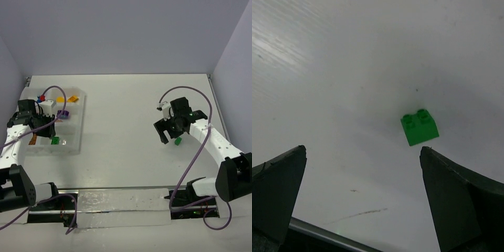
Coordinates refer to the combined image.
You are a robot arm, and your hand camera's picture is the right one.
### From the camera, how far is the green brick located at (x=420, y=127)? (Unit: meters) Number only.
0.205

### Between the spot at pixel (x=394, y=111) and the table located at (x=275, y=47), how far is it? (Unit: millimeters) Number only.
136

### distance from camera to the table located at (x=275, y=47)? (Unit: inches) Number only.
7.7

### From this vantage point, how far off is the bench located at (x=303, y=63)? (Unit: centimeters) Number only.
20.3

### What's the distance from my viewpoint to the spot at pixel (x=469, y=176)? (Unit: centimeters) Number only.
9.1

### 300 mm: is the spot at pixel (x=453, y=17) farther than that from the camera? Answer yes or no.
no

